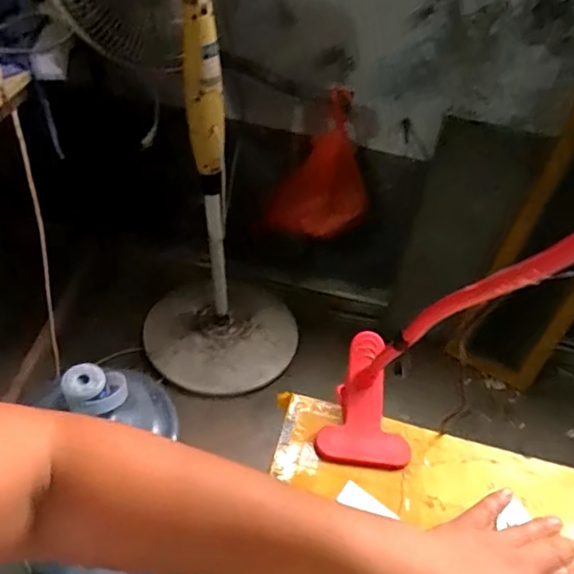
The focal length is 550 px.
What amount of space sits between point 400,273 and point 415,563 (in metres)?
1.224

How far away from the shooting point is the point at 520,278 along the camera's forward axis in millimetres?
235

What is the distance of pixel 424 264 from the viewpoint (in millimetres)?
1458

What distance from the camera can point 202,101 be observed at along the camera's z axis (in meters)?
0.997

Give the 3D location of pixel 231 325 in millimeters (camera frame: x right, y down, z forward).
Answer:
(-137, 95, 1361)

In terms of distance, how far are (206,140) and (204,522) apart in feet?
2.847

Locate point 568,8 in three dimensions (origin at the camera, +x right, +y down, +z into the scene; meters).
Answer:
(0.534, -0.527, 1.042)

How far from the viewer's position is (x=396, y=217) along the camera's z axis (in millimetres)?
1393

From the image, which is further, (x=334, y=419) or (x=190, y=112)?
(x=190, y=112)

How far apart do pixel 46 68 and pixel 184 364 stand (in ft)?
2.284

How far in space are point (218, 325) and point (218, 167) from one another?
0.418 m

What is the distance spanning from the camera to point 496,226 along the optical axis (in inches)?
54.13

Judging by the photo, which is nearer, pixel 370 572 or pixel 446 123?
pixel 370 572

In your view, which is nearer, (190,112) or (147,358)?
(190,112)

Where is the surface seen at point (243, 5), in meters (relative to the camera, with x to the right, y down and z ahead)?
(-0.090, -0.579, 1.132)

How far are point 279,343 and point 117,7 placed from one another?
2.563ft

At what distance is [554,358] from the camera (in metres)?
1.428

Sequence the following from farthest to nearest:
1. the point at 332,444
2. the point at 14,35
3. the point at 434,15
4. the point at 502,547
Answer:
the point at 434,15
the point at 14,35
the point at 332,444
the point at 502,547

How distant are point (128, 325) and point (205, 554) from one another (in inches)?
54.57

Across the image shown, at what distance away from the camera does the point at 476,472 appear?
429mm

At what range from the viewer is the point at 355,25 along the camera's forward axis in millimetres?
1241

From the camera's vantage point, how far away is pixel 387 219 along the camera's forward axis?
1.396 meters

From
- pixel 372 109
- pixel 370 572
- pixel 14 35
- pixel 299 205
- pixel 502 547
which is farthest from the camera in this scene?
pixel 299 205
